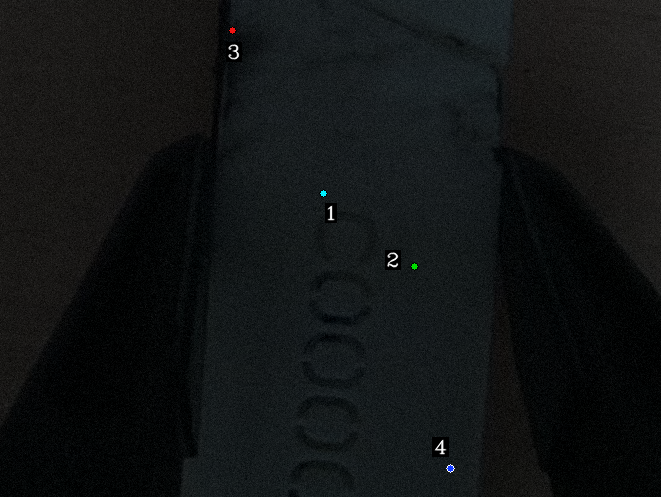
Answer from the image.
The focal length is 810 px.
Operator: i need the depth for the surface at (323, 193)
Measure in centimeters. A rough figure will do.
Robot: 12 cm
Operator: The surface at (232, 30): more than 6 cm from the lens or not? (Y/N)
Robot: Y
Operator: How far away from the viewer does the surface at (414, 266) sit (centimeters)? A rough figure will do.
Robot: 12 cm
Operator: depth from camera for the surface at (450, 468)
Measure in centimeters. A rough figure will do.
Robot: 12 cm
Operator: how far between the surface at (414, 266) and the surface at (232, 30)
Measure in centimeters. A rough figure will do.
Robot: 5 cm
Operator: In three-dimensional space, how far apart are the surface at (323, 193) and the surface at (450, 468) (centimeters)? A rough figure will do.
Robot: 5 cm
